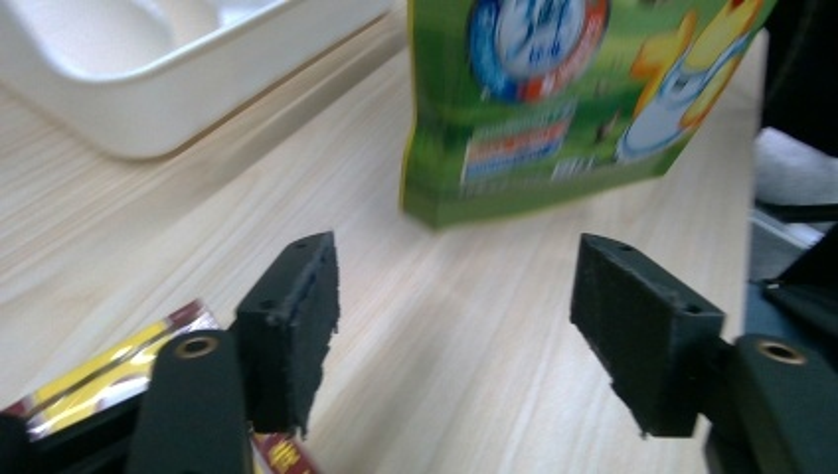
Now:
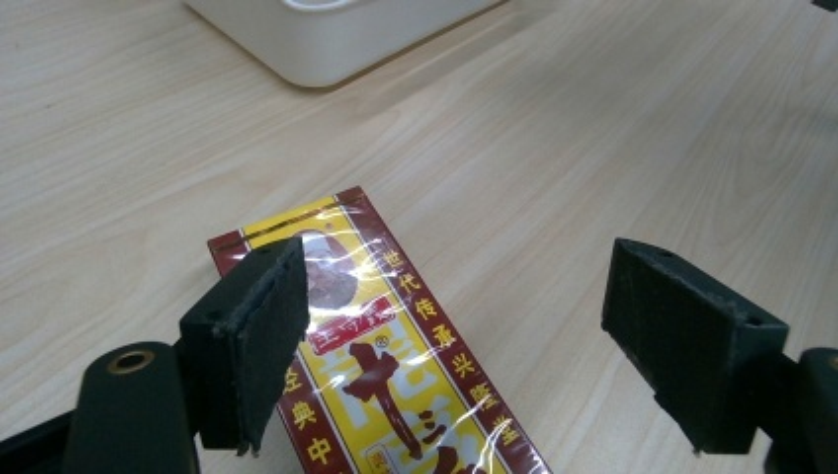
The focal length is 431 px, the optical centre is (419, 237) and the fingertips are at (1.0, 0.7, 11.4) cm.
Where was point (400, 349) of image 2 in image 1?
out of view
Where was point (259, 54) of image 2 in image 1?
[70, 120]
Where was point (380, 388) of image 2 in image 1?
out of view
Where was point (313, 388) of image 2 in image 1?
out of view
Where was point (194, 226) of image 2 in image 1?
out of view
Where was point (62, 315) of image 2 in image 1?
out of view
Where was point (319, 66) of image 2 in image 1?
[145, 135]
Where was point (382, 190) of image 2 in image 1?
[241, 280]
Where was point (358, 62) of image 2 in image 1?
[197, 122]
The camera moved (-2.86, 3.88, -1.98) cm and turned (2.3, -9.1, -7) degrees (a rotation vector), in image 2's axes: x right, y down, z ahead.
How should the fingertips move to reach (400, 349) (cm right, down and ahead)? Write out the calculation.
Match in image 1: out of view, so can't triangulate
Depth by eye ~ 13.4 cm
Right of the camera = (x - centre x) * depth / focal length = (400 - 419) * 13.4 / 431 = -0.6 cm
Down from the camera = (y - centre y) * depth / focal length = (349 - 237) * 13.4 / 431 = 3.5 cm
Offset = (right, down, depth) - fingertips = (-0.6, 3.5, 13.4) - (1.0, 0.7, 11.4) = (-1.6, 2.8, 2.0) cm
Is that point where the fingertips would close? no
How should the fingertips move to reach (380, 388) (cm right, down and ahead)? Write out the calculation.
Match in image 1: out of view, so can't triangulate
Depth by eye ~ 12.7 cm
Right of the camera = (x - centre x) * depth / focal length = (380 - 419) * 12.7 / 431 = -1.1 cm
Down from the camera = (y - centre y) * depth / focal length = (388 - 237) * 12.7 / 431 = 4.4 cm
Offset = (right, down, depth) - fingertips = (-1.1, 4.4, 12.7) - (1.0, 0.7, 11.4) = (-2.1, 3.7, 1.3) cm
Is that point where the fingertips would close? no
